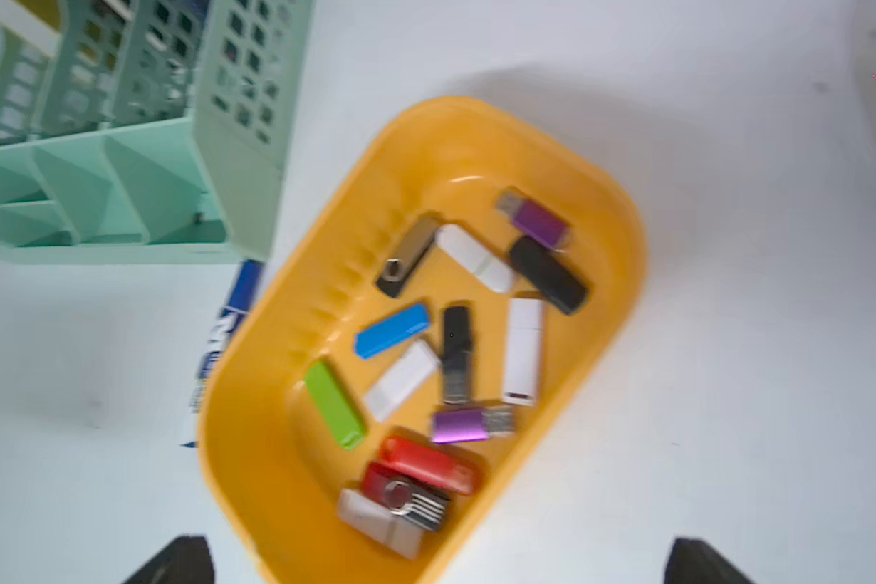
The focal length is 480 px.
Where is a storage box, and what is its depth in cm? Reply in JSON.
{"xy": [259, 445], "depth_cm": 30.1}
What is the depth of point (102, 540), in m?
0.358
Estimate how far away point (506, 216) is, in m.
0.297
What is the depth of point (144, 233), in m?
0.360
